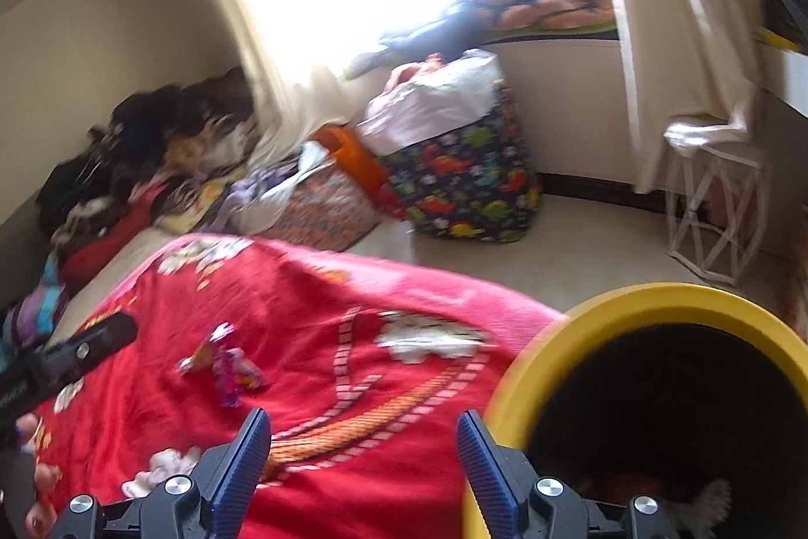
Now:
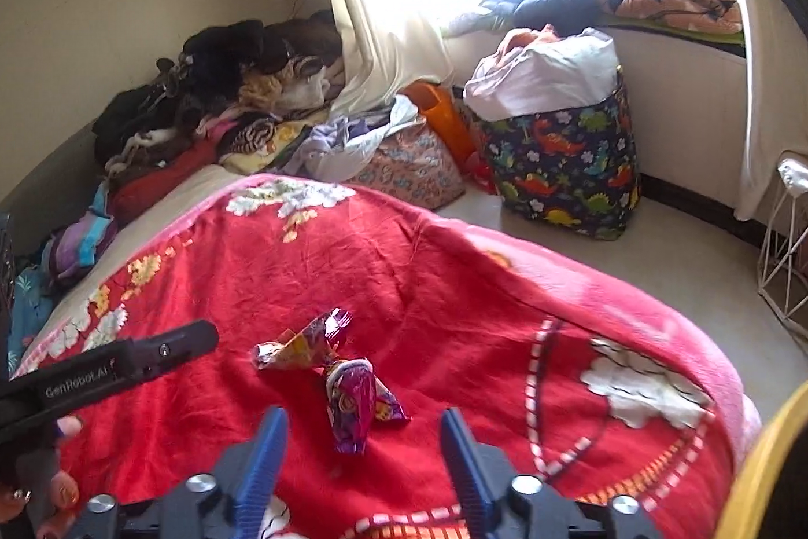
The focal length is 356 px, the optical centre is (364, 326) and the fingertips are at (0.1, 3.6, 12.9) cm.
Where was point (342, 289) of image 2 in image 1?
[233, 314]
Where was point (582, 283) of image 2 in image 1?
[398, 278]
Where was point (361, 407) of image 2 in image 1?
[227, 378]
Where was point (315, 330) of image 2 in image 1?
[210, 340]
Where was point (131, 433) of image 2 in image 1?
[103, 432]
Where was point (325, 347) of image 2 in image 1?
[215, 349]
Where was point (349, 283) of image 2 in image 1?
[237, 310]
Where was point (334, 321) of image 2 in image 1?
[219, 331]
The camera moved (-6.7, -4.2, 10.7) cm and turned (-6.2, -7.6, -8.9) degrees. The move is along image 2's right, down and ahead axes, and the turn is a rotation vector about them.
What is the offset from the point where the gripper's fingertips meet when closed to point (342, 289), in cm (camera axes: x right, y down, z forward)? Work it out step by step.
Same point in image 1: (233, 314)
Lens distortion: too large to triangulate
Depth by eye ≈ 25.7 cm
Right of the camera = (x − centre x) × depth ÷ focal length = (342 − 364) × 25.7 ÷ 356 = -1.6 cm
Down from the camera = (y − centre y) × depth ÷ focal length = (289 − 326) × 25.7 ÷ 356 = -2.7 cm
From the fingertips = (right, down, depth) − fingertips = (-1.6, -2.7, 25.7) − (0.1, 3.6, 12.9) = (-1.7, -6.3, 12.8) cm
Would closing now pinch that exact spot? no
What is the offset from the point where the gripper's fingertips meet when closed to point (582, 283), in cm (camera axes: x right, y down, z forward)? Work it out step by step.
Same point in image 1: (398, 278)
Lens distortion: too large to triangulate
Depth by eye ≈ 20.9 cm
Right of the camera ≈ 14.9 cm
Down from the camera ≈ -2.9 cm
From the fingertips = (right, down, depth) − fingertips = (14.9, -2.9, 20.9) − (0.1, 3.6, 12.9) = (14.8, -6.5, 8.0) cm
Would closing now pinch that exact spot? no
